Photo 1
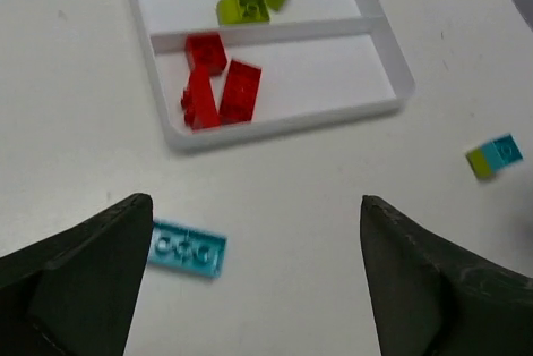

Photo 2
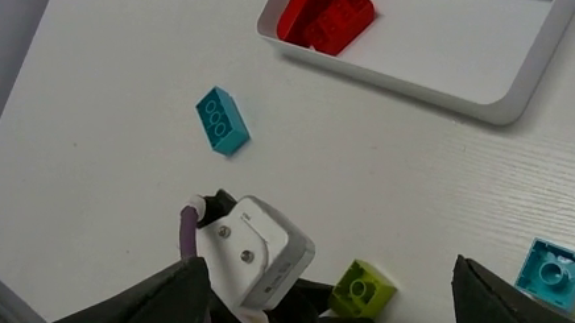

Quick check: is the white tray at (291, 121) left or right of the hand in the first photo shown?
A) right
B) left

A

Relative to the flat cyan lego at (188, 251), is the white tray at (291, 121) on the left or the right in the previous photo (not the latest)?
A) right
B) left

A

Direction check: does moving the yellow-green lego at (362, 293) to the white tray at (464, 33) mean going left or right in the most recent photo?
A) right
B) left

A

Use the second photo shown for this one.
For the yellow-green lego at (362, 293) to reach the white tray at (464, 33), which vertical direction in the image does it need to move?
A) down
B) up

B

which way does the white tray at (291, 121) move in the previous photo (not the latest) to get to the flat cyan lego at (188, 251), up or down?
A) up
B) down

B

